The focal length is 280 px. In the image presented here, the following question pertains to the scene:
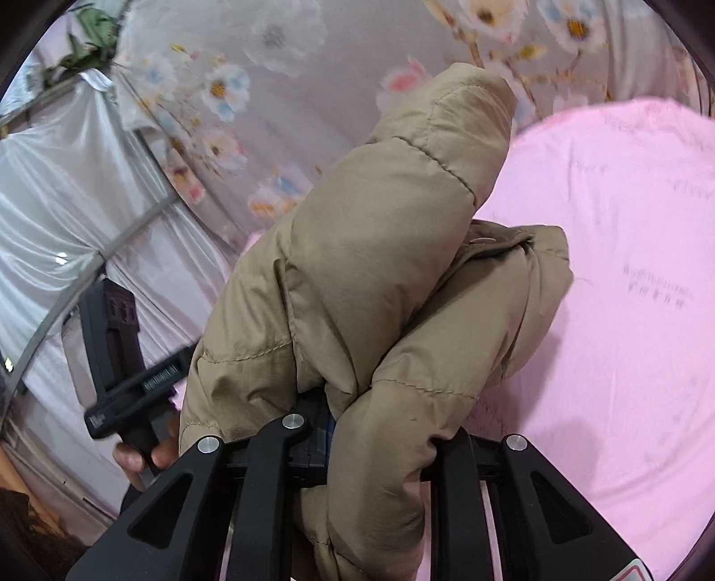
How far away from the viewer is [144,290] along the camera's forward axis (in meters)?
0.625

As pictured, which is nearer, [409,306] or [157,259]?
[409,306]

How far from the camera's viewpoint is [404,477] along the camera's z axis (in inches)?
2.12

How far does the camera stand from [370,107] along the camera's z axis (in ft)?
1.676

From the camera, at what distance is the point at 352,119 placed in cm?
54.4

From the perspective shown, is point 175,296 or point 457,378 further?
point 175,296

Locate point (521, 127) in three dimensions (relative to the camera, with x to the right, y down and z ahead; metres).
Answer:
(0.368, -0.394, 0.458)

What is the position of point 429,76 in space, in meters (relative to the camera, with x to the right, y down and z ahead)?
(0.146, -0.466, 0.423)

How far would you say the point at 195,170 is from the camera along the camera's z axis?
73.5 cm

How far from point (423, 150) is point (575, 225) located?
315 mm

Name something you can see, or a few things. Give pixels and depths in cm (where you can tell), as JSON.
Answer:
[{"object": "jacket", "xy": [380, 267], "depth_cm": 6.5}, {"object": "sheet", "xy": [626, 267]}]

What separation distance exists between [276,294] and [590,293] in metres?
0.266

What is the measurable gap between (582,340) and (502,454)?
0.185 m

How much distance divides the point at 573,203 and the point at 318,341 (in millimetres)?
388

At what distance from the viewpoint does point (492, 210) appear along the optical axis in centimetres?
38.0

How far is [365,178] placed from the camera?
69 millimetres

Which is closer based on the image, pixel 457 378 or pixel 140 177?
pixel 457 378

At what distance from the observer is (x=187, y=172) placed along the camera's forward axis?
2.304 feet
